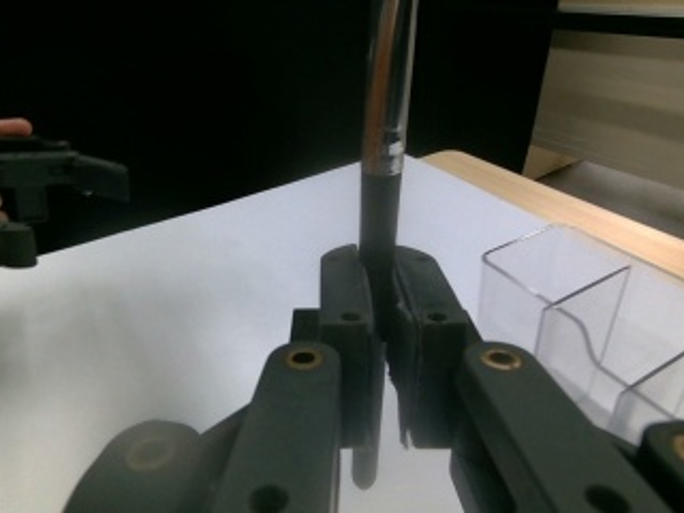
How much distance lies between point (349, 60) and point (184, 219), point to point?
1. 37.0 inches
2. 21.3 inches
2
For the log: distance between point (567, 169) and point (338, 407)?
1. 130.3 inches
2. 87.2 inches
2
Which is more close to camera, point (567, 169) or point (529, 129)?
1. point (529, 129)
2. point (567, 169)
1
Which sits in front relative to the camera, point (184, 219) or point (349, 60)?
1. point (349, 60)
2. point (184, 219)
2
